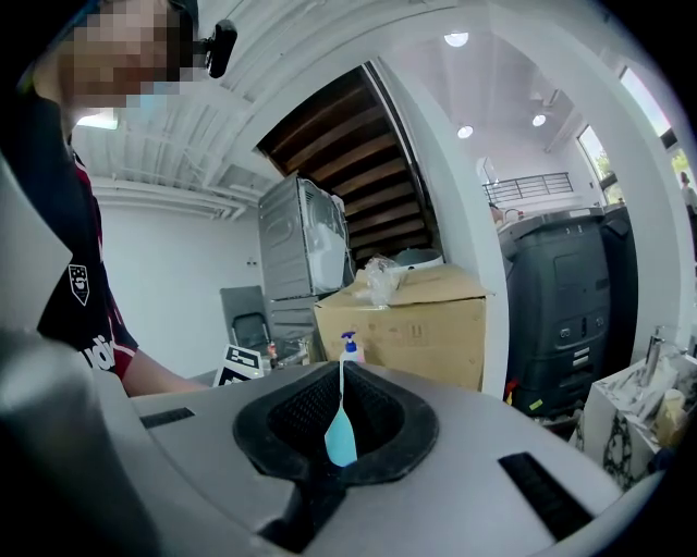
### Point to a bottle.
(351, 350)

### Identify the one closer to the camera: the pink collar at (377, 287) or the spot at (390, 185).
I can't tell, because I don't see any pink collar.

